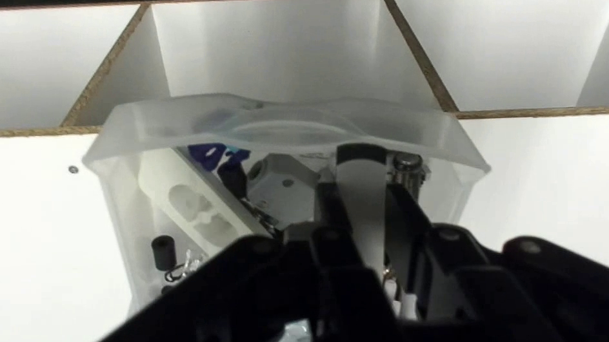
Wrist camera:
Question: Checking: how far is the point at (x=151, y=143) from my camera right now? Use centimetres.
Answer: 18.2

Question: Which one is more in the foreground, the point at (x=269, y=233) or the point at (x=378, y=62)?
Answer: point at (x=269, y=233)

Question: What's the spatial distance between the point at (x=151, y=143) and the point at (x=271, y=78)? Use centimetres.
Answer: 48.9

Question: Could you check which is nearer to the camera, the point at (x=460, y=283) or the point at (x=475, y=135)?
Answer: point at (x=460, y=283)

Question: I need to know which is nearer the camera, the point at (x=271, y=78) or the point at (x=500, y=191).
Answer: point at (x=500, y=191)

